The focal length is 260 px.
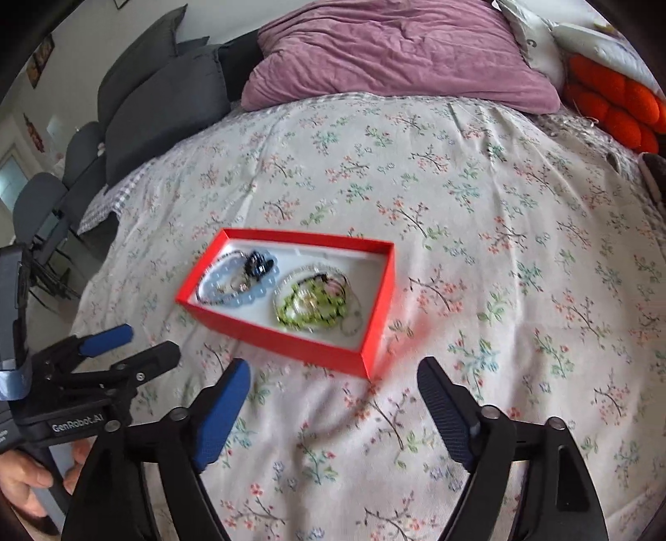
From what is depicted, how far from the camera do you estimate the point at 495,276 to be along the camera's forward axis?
8.21 inches

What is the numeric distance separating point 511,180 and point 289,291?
0.311m

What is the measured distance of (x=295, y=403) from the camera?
0.610 feet

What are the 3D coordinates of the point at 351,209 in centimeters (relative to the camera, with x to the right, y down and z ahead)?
(2.2, -7.1, 29.4)

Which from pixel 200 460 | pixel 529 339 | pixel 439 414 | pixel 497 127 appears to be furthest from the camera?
pixel 497 127

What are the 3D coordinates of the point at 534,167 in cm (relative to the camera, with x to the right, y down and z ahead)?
(27.7, -15.2, 25.7)

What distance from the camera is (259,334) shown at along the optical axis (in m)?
0.187

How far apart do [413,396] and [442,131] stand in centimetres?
35.6

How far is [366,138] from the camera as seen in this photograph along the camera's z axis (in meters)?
0.351

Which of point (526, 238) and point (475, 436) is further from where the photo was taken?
point (526, 238)

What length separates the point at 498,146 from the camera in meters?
0.283

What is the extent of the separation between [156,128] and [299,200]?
0.751 meters

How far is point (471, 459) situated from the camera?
0.048m

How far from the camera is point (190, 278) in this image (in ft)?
0.728

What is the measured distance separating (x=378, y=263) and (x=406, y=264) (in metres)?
0.054

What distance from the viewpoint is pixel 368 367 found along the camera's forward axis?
174mm

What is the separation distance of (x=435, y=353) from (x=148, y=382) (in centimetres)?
30.0

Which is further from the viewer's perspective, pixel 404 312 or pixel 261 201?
pixel 261 201

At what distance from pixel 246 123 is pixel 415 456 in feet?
2.037

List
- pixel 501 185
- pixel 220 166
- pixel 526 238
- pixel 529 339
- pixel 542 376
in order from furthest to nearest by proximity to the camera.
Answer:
1. pixel 220 166
2. pixel 501 185
3. pixel 526 238
4. pixel 529 339
5. pixel 542 376

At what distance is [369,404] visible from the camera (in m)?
0.171

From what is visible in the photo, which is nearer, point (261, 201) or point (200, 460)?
point (200, 460)

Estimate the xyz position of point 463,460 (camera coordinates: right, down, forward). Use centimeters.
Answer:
(3.8, 5.3, 5.1)
